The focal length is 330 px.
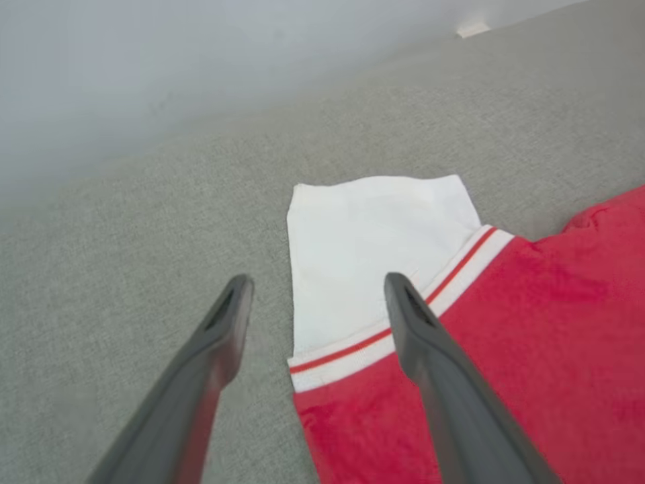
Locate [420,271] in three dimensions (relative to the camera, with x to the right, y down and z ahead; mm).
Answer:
(62, 19, 208)

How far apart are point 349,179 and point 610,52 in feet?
1.20

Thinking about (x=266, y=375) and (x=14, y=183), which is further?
(x=14, y=183)

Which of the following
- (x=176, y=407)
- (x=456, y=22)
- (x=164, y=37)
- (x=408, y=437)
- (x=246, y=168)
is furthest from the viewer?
(x=456, y=22)

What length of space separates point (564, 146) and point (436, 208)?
0.14 metres

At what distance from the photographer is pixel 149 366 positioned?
0.18 m

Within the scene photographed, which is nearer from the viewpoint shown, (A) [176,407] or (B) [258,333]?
(A) [176,407]

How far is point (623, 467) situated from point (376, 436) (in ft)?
0.41

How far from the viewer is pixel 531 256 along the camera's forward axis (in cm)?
20.3

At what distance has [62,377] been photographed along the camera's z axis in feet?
0.58

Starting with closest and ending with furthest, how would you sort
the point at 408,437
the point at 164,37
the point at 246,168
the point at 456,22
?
the point at 408,437 < the point at 246,168 < the point at 164,37 < the point at 456,22

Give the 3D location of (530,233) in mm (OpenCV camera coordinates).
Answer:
(146, -6, 230)

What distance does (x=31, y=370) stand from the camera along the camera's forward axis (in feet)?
0.58

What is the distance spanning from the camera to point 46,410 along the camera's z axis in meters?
0.17

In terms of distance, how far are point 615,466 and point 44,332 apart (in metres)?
0.33

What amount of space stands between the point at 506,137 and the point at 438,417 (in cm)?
27.6

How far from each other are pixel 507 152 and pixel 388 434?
9.11 inches

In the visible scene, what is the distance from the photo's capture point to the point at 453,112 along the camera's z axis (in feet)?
0.96

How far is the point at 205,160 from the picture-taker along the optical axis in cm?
26.3

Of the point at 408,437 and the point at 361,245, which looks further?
the point at 361,245

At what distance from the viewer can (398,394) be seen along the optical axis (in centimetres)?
16.7

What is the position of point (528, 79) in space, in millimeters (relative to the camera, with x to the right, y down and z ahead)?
(201, -159, 324)

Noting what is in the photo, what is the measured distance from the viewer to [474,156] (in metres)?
0.26
